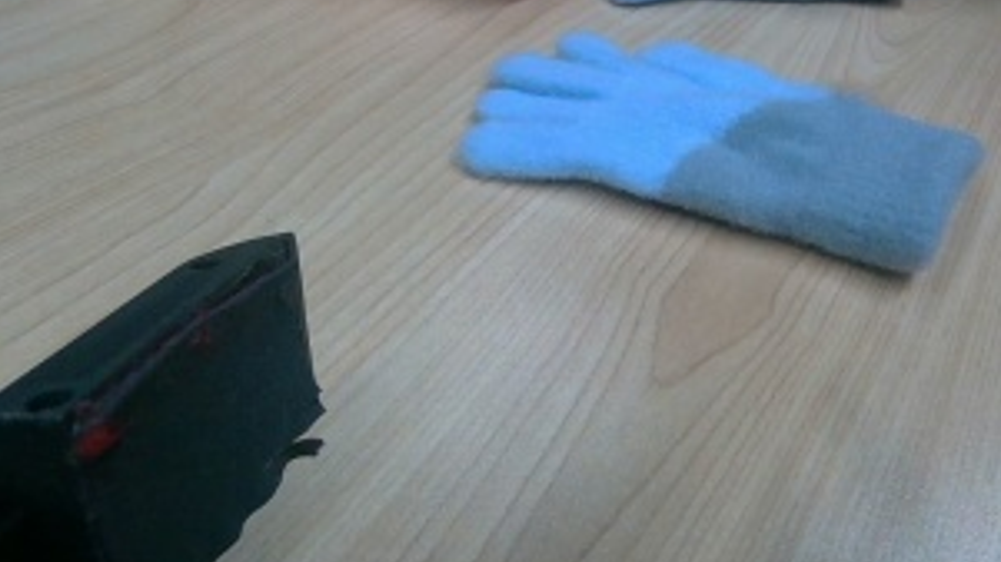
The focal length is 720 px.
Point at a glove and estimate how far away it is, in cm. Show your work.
Location: (670, 124)
Edge pixels: (495, 90), (958, 196)
Apparent size = sqrt((958 - 495)**2 + (196 - 90)**2) = 475 px
True size ~ 12.7 cm
Depth = focal length * true size / apparent size = 720 * 12.7 / 475 = 19.3 cm
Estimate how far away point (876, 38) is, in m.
0.261
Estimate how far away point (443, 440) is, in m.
0.135
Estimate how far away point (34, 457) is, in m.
0.054
